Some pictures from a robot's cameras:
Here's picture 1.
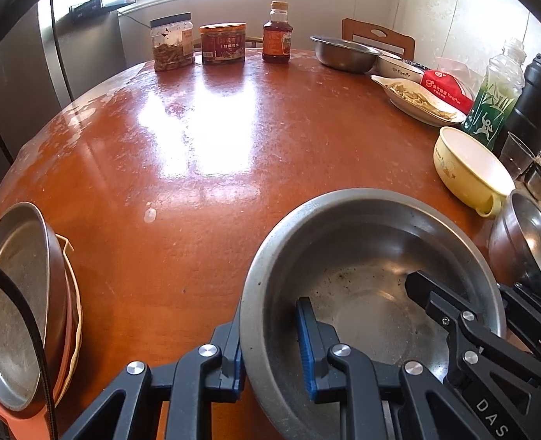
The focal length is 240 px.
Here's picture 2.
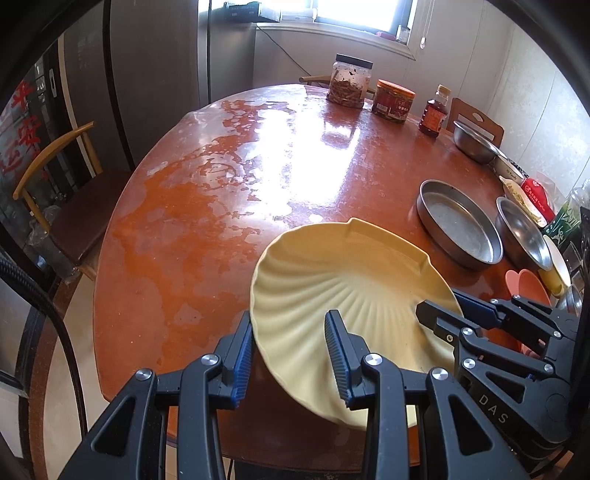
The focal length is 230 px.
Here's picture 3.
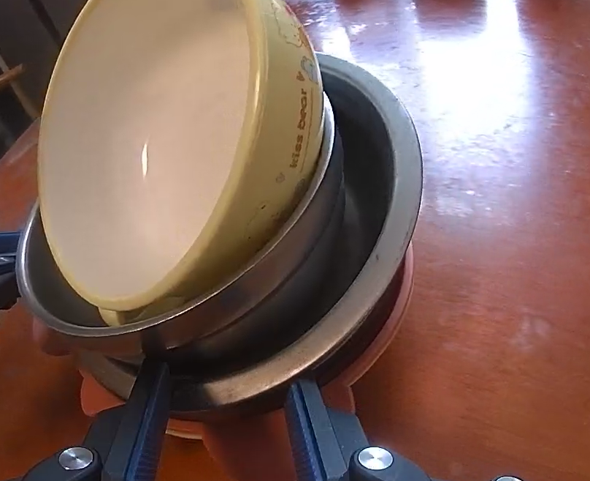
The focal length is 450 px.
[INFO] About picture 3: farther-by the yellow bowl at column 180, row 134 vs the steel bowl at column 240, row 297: 4 centimetres
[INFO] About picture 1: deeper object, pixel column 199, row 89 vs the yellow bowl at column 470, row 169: pixel column 199, row 89
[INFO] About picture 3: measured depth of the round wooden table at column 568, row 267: 17 centimetres
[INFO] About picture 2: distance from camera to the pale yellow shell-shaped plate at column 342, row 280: 15 centimetres
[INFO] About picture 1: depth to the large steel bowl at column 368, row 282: 14 centimetres
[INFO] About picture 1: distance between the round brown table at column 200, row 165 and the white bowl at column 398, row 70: 45 centimetres
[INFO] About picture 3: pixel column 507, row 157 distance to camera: 22 centimetres
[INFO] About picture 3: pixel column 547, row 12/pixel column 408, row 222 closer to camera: pixel column 408, row 222
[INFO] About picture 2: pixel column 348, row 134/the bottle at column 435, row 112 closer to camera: pixel column 348, row 134
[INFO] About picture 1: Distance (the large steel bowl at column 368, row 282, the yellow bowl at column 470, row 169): 15 centimetres
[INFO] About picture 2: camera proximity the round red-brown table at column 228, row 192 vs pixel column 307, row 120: the round red-brown table at column 228, row 192
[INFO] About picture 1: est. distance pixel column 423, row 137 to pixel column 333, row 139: 16 centimetres
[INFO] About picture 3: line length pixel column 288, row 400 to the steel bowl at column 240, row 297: 3 centimetres
